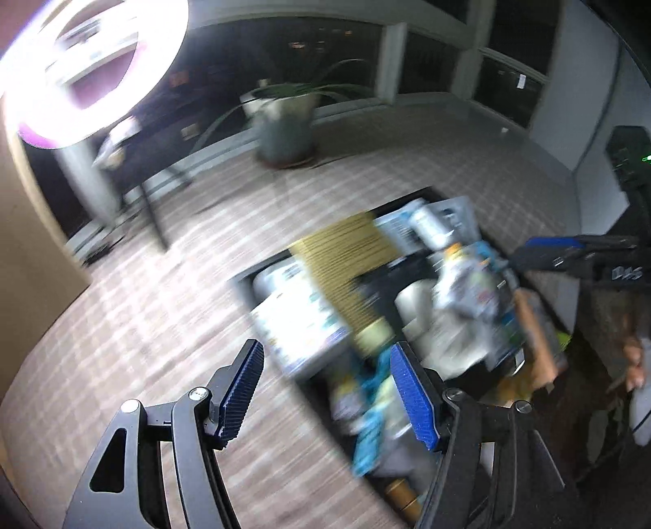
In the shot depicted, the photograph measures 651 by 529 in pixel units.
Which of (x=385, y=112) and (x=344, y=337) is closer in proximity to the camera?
(x=344, y=337)

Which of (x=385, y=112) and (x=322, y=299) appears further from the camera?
(x=385, y=112)

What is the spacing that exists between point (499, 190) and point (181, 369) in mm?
684

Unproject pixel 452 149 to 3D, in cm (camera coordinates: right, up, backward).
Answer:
(33.8, 33.7, -54.2)

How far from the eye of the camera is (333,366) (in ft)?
0.649

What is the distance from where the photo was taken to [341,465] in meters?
0.191

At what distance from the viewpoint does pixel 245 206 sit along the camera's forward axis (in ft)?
1.246

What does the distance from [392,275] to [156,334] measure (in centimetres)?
28.3

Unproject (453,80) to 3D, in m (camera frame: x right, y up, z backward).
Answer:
(0.690, 1.051, -0.901)

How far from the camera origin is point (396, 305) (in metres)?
0.190

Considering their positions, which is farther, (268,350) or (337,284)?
(268,350)

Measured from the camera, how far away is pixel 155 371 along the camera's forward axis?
0.752ft

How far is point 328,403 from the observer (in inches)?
7.39

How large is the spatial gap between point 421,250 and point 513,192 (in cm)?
48.3

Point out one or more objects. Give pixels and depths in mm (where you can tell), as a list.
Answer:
- bright ring light (81, 69)
- dark table leg (155, 220): 307 mm
- yellow ribbed box (346, 252): 237 mm
- potted plant (285, 130): 372 mm
- black container (423, 193): 343 mm

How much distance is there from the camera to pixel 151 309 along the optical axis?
0.896 ft

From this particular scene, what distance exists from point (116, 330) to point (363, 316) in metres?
0.329

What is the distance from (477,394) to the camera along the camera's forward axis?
0.535ft
